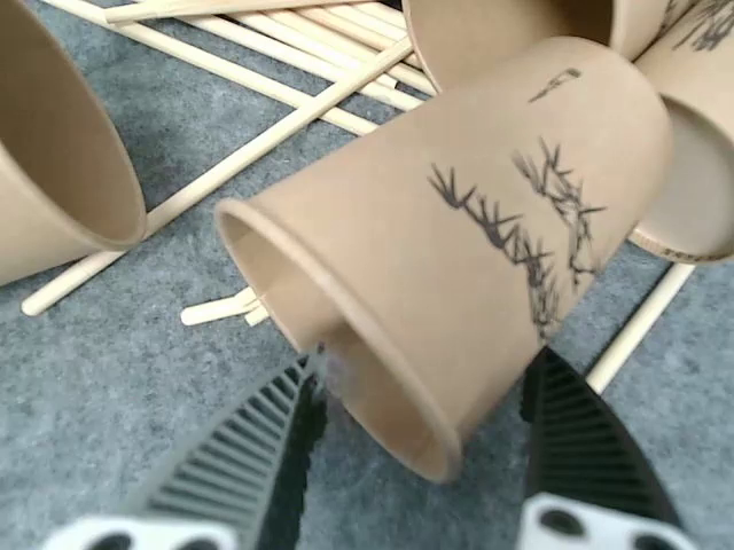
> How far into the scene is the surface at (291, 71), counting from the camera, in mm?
Looks like 185 millimeters.
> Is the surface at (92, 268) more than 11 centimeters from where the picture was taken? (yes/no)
Yes
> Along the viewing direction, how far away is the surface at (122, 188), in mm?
154 millimeters from the camera.
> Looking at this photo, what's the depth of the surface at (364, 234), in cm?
8.5 centimeters, roughly.
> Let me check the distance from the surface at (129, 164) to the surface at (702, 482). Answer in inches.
The distance is about 7.8 inches.
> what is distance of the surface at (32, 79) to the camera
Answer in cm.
14.6 centimeters.
